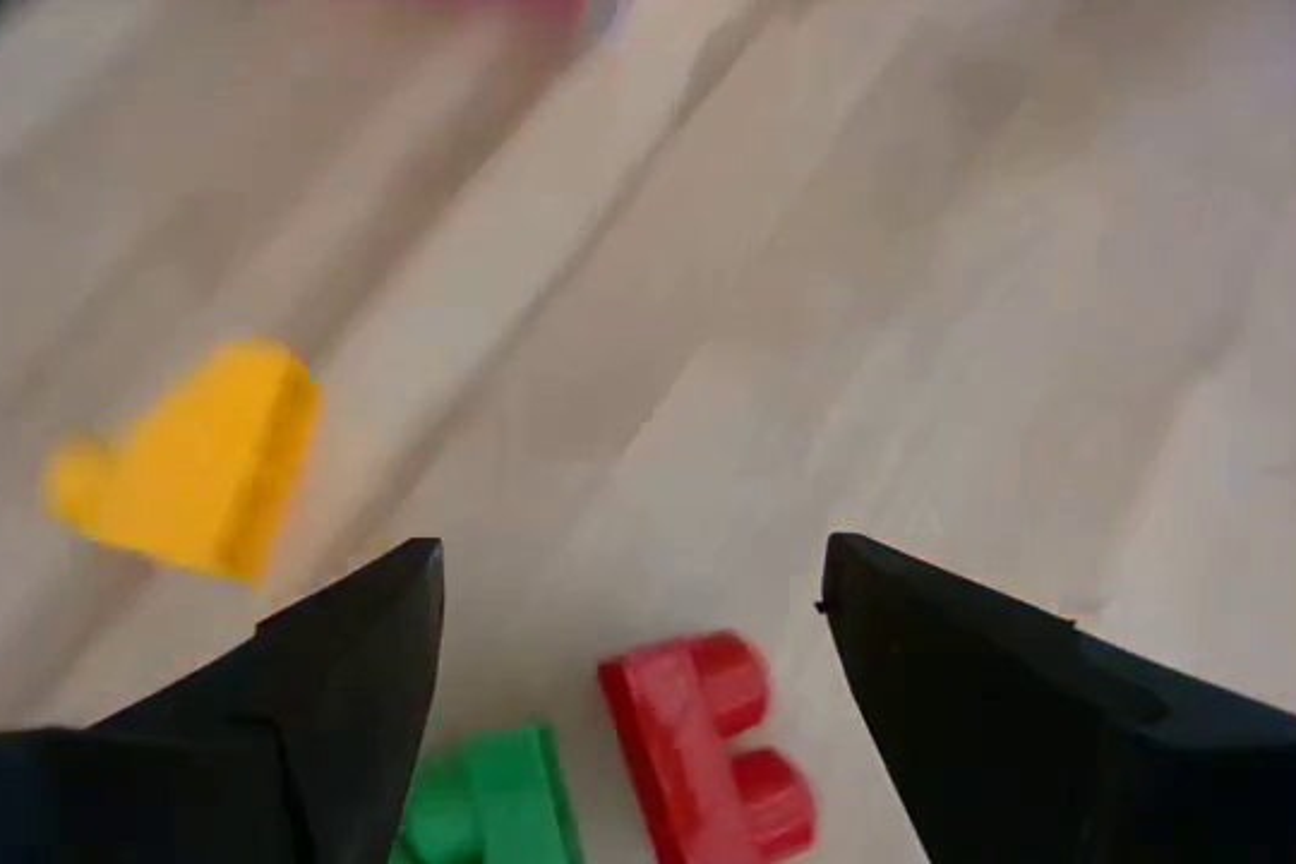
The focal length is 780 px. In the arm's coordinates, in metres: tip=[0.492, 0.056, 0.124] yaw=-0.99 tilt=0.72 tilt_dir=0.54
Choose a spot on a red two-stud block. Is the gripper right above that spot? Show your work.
Red two-stud block: pixel (728, 802)
Where the gripper would land: (584, 648)
Offset right in the image ≈ 0.033 m
Offset up in the image ≈ -0.039 m
Image right, in the arm's axes = (cos(yaw), sin(yaw)) = (cos(-0.99), sin(-0.99)) = (0.549, -0.836)
Image up, in the arm's axes = (-sin(yaw), cos(yaw)) = (0.836, 0.549)
Move = offset right × image right + offset up × image up = 0.033 × (0.549, -0.836) + (-0.039) × (0.836, 0.549) = (-0.014, -0.049) m
Target = tip + move = (0.492, 0.056) + (-0.014, -0.049) = (0.478, 0.007) m
Length of the move = √((-0.014)² + (-0.049)²) = 0.051 m
Lined up (within 0.02 m)? 0.051 ≥ 0.02, so no
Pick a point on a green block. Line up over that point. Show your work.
Green block: pixel (488, 814)
Where the gripper would land: (584, 648)
Offset right in the image ≈ -0.025 m
Offset up in the image ≈ -0.041 m
Image right, in the arm's axes = (cos(yaw), sin(yaw)) = (cos(-0.99), sin(-0.99)) = (0.549, -0.836)
Image up, in the arm's axes = (-sin(yaw), cos(yaw)) = (0.836, 0.549)
Move = offset right × image right + offset up × image up = -0.025 × (0.549, -0.836) + (-0.041) × (0.836, 0.549) = (-0.048, -0.002) m
Target = tip + move = (0.492, 0.056) + (-0.048, -0.002) = (0.444, 0.054) m
Length of the move = √((-0.048)² + (-0.002)²) = 0.048 m
Lined up before the move (within 0.02 m)? 0.048 ≥ 0.02, so no
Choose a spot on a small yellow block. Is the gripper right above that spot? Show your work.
Small yellow block: pixel (171, 495)
Where the gripper would land: (584, 648)
Offset right in the image ≈ -0.110 m
Offset up in the image ≈ 0.034 m
Image right, in the arm's axes = (cos(yaw), sin(yaw)) = (cos(-0.99), sin(-0.99)) = (0.549, -0.836)
Image up, in the arm's axes = (-sin(yaw), cos(yaw)) = (0.836, 0.549)
Move = offset right × image right + offset up × image up = -0.110 × (0.549, -0.836) + 0.034 × (0.836, 0.549) = (-0.032, 0.111) m
Target = tip + move = (0.492, 0.056) + (-0.032, 0.111) = (0.460, 0.167) m
Length of the move = √((-0.032)² + 0.111²) = 0.116 m
Lined up (within 0.02 m)? 0.116 ≥ 0.02, so no
